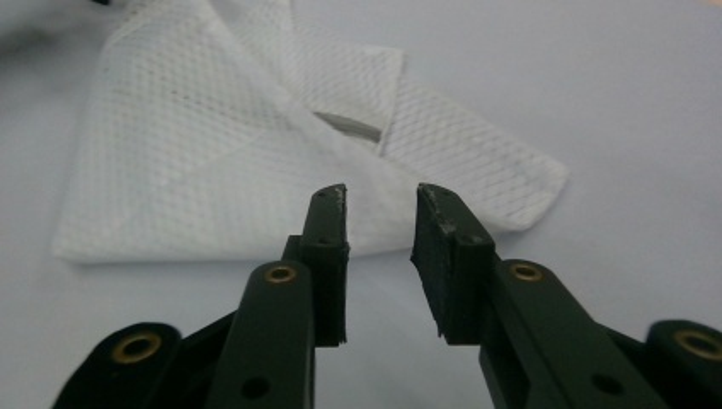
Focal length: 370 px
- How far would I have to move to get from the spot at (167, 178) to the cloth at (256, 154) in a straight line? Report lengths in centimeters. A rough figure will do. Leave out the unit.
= 5
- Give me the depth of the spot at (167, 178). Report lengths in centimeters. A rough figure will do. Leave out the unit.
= 21
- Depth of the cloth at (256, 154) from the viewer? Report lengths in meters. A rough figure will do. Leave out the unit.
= 0.21
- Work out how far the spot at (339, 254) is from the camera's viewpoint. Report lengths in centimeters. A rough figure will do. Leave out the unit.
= 8
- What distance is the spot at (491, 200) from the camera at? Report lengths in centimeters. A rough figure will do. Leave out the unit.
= 18
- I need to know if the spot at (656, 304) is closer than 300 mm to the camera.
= yes
